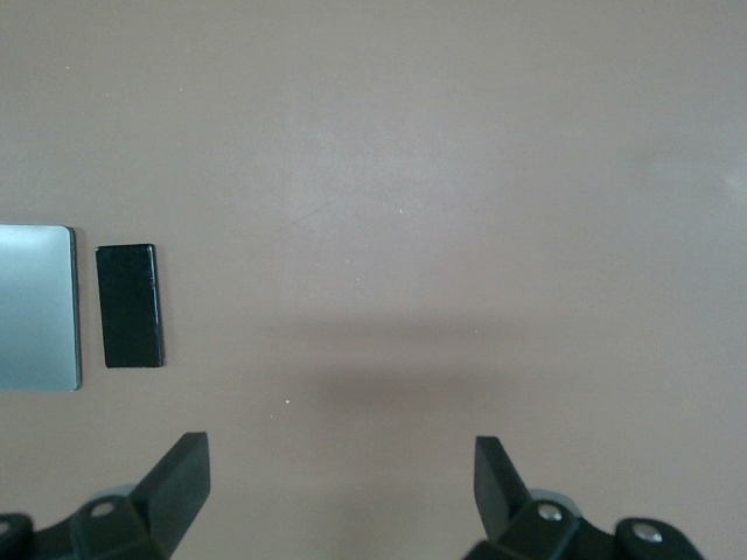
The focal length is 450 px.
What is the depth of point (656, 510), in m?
0.589
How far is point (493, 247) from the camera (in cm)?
56.4
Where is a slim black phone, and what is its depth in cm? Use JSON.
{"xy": [130, 306], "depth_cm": 56.6}
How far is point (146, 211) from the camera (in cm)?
56.0
